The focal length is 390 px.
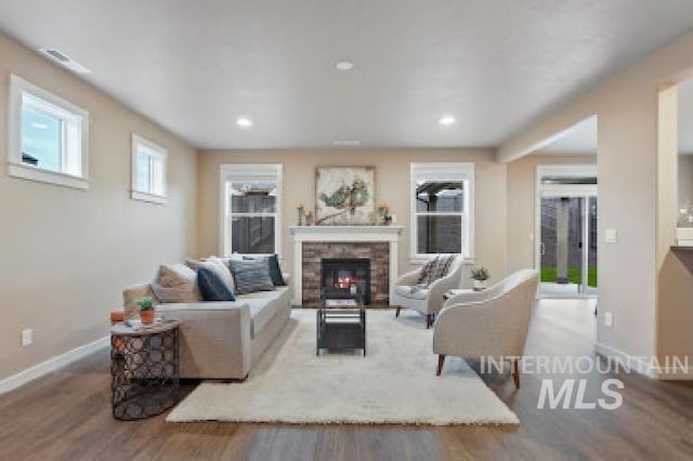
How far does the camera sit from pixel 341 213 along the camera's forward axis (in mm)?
6695

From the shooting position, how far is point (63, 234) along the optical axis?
355 centimetres

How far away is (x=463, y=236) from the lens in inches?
269

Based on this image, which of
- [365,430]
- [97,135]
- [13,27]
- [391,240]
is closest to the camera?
[365,430]

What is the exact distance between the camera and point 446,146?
6.57 metres

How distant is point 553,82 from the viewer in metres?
3.78

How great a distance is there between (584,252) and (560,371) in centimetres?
490

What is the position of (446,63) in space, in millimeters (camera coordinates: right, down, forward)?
(856, -1430, 3359)

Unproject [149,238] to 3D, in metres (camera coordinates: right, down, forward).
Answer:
(-2.56, 0.11, 5.12)

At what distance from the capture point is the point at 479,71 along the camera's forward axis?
11.6ft

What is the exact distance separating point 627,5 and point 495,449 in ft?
9.27

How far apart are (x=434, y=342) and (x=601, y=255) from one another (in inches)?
79.8

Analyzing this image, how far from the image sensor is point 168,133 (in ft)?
18.6

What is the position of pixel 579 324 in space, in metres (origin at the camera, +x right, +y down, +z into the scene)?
(3.06, 1.23, 5.15)

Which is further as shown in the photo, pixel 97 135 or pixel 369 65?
pixel 97 135

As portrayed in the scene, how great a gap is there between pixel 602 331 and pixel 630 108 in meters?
2.10

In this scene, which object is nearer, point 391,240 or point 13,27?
point 13,27

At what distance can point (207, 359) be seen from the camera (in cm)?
299

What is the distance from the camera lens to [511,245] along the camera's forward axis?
6988mm

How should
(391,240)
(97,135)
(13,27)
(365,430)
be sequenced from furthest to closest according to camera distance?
1. (391,240)
2. (97,135)
3. (13,27)
4. (365,430)

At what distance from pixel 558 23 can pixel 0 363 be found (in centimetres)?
464

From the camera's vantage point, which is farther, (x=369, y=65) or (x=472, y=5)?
(x=369, y=65)

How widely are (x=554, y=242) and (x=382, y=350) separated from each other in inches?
208
